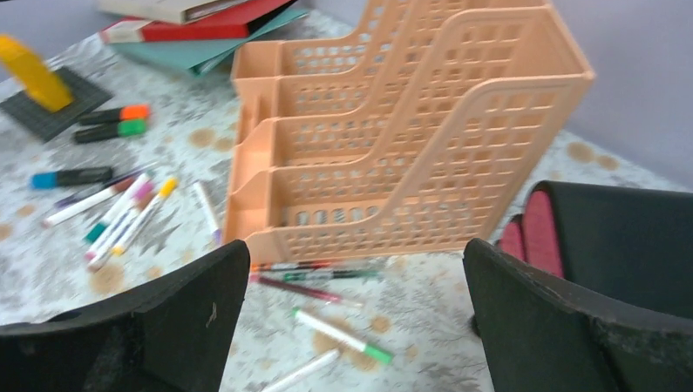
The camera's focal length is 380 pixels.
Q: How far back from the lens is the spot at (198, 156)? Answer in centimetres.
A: 57.0
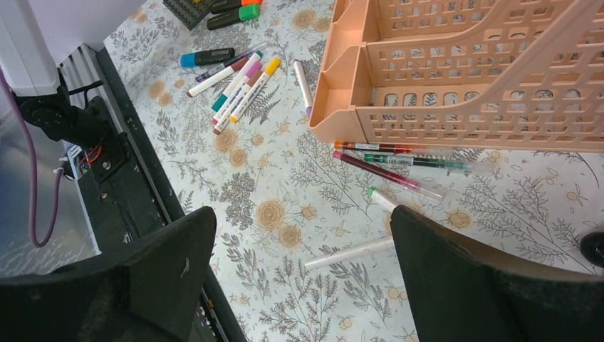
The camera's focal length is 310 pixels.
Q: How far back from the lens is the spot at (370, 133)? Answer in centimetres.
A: 36.4
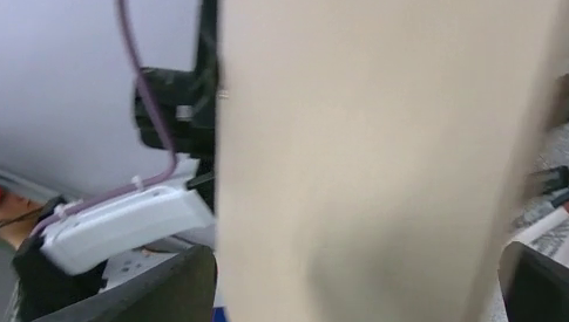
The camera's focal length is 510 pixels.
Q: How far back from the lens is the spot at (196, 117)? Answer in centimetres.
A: 34.1
